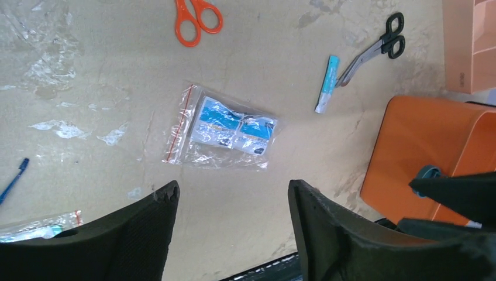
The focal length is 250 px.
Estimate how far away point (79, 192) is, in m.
0.24
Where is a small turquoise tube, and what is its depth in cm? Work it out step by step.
Position in the image: (333, 64)
Endpoints: (321, 113), (336, 57)
Span in the image = sqrt((336 - 321)^2 + (113 - 57)^2) = 58 px
Physical span: about 7.5 cm
Depth = focal length * physical span / span in the image = 250 * 7.5 / 58 = 32.3 cm
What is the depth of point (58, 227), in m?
0.25
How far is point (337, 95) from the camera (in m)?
0.36
